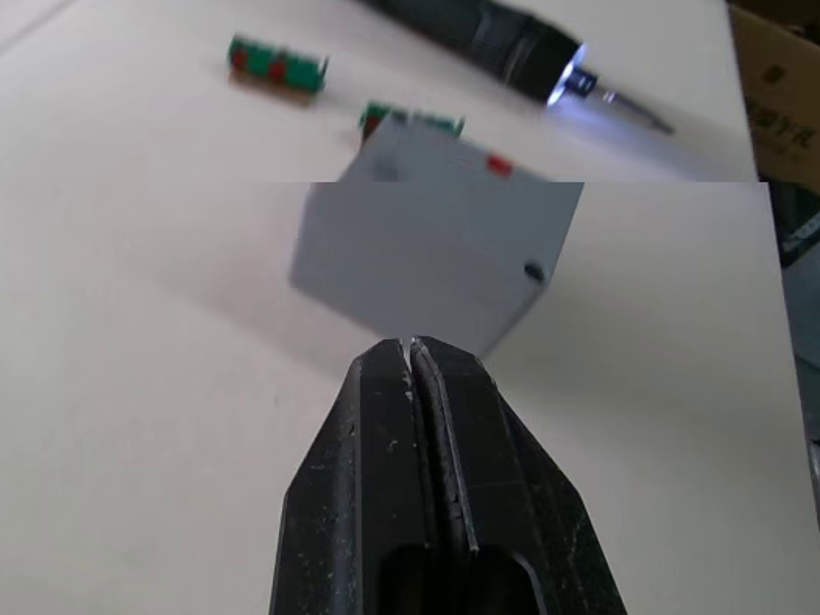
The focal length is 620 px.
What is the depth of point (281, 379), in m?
0.215
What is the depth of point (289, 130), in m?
0.297
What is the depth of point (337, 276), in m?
0.225
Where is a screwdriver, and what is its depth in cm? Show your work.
Position in the image: (526, 52)
Endpoints: (476, 64), (509, 8)
Apparent size = √((509 − 476)² + (64 − 8)²) = 65 px
Real size ≈ 3.6 cm
Depth = focal length × real size ÷ apparent size = 620 × 3.6 ÷ 65 = 34.3 cm
